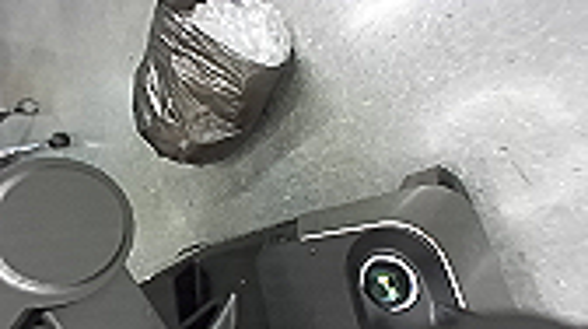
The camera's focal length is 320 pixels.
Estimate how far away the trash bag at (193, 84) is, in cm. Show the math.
Real size ≈ 22.5 cm
Endpoints: (145, 60), (258, 116)
Apparent size = √((258 - 145)² + (116 - 60)²) = 126 px
Depth = focal length · real size / apparent size = 320 · 22.5 / 126 = 57.1 cm
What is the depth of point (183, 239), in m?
0.917
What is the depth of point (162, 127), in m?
0.582
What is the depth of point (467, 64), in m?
0.487
